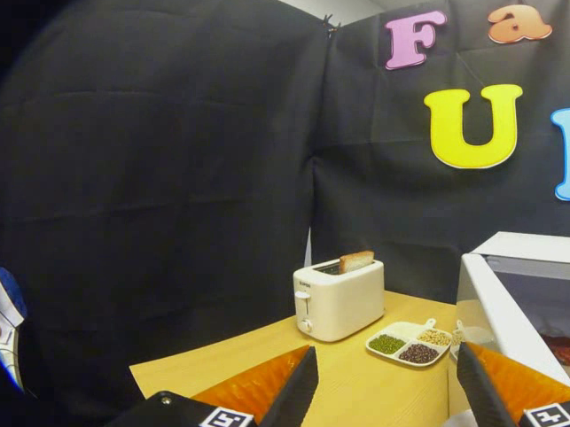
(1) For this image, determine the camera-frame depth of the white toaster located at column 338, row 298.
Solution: ~20.5 in.
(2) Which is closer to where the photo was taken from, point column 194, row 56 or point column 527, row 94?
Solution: Point column 527, row 94.
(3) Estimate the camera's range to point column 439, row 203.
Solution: ~29.7 in.
